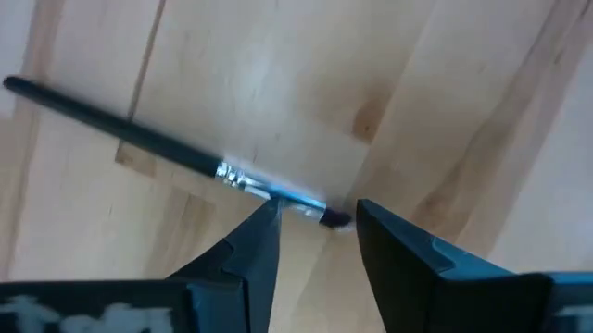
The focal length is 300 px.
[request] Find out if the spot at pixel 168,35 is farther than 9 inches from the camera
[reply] No
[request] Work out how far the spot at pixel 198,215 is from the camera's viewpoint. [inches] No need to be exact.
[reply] 5 inches
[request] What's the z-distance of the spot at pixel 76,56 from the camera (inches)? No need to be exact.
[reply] 4 inches
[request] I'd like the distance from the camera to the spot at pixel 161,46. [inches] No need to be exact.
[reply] 4 inches
